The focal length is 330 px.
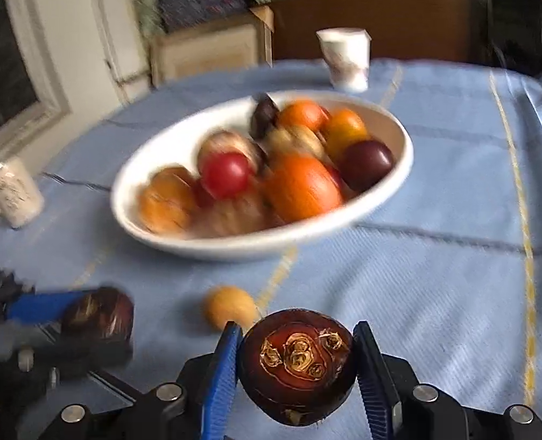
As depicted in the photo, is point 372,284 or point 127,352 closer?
point 127,352

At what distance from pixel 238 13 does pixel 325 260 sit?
1520 mm

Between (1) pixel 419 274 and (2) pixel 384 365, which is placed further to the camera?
(1) pixel 419 274

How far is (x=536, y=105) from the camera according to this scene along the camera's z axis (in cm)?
32.8

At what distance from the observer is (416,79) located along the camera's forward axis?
0.457 meters

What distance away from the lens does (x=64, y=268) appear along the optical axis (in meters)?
0.266

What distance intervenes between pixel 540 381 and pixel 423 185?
17.8 centimetres

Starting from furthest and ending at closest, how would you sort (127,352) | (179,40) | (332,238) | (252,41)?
1. (179,40)
2. (252,41)
3. (332,238)
4. (127,352)

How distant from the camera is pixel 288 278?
0.205 metres

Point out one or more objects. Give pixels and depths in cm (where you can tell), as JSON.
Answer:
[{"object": "reddish-brown fruit", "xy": [297, 373], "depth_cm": 9.7}, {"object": "white oval bowl", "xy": [168, 235]}, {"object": "white patterned cup", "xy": [14, 198]}]

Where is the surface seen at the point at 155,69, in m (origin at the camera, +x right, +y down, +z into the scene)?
(-0.603, -0.778, 1.512)

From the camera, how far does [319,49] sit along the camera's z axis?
1214 mm

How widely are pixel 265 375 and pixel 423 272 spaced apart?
13.1cm

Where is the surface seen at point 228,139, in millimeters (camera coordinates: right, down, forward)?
(-30, -56, 225)

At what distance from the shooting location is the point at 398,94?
0.421 meters

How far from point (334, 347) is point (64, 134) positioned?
1546 millimetres

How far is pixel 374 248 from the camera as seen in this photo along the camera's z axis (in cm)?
20.8

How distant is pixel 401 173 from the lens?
0.686 feet
